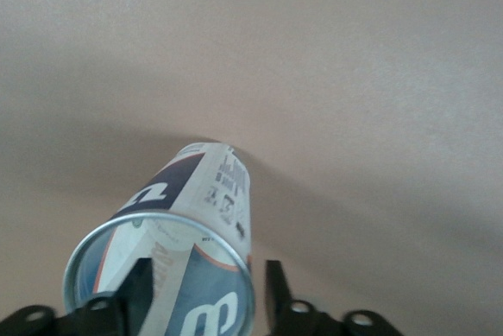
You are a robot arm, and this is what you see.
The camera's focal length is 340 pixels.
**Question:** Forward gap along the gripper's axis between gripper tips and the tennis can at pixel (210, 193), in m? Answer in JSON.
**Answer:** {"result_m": 0.014}

